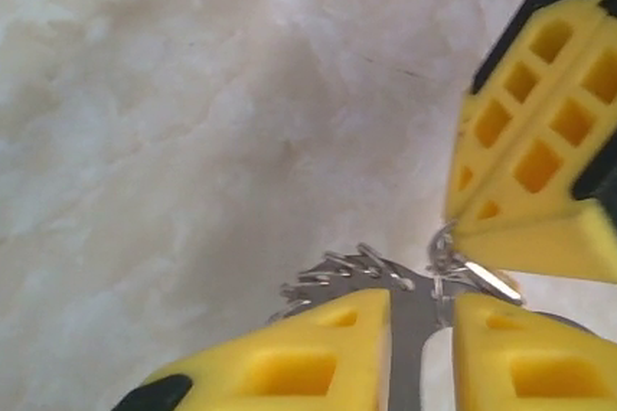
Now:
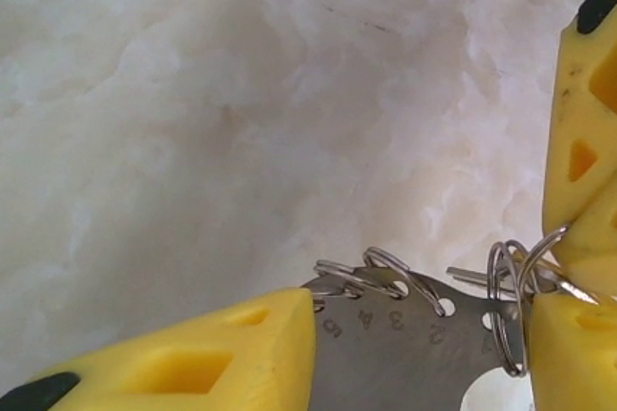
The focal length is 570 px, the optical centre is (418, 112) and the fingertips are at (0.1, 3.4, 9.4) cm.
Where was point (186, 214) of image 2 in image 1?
[257, 223]
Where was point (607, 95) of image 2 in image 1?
[482, 136]
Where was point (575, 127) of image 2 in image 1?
[464, 156]
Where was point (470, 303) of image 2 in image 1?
[424, 277]
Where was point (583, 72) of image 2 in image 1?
[470, 120]
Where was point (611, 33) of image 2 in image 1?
[487, 95]
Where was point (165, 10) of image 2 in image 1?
[242, 69]
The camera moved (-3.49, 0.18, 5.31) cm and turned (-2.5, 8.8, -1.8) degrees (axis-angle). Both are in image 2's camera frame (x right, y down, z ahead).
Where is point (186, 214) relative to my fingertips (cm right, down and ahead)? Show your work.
Same point in image 1: (257, 223)
Lens distortion: small
Corrected for the turn = (257, 223) rotated by (2.5, -8.8, 1.8) degrees = (156, 196)
Parallax in x = 156 - 186 = -30 px
Pixels from centre = 156 - 418 = -262 px
Depth = (focal length * move right - pixels from centre * move ahead) / parallax = (570 * (-3.49) - (-262) * 5.31) / (-30) = (-1989.3 - (-1391.22)) / (-30) = -598.08 / (-30) = 19.9 cm
Right of the camera = (x - centre x) * depth / focal length = (186 - 418) * 19.9 / 570 = -8.1 cm
Down from the camera = (y - centre y) * depth / focal length = (214 - 112) * 19.9 / 570 = 3.6 cm
Offset = (right, down, depth) - fingertips = (-8.1, 3.6, 19.9) - (0.1, 3.4, 9.4) = (-8.2, 0.2, 10.5) cm
Between the fingers? no
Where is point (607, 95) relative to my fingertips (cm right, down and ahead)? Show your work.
Same point in image 1: (482, 136)
Lens distortion: small
Corrected for the turn = (482, 136) rotated by (2.5, -8.8, 1.8) degrees = (394, 112)
Parallax in x = 394 - 607 = -213 px
Pixels from centre = 394 - 418 = -24 px
Depth = (focal length * move right - pixels from centre * move ahead) / parallax = (570 * (-3.49) - (-24) * 5.31) / (-213) = (-1989.3 - (-127.44)) / (-213) = -1861.86 / (-213) = 8.7 cm
Right of the camera = (x - centre x) * depth / focal length = (607 - 418) * 8.7 / 570 = 2.9 cm
Down from the camera = (y - centre y) * depth / focal length = (95 - 112) * 8.7 / 570 = -0.3 cm
Offset = (right, down, depth) - fingertips = (2.9, -0.3, 8.7) - (0.1, 3.4, 9.4) = (2.8, -3.7, -0.7) cm
Between the fingers? no
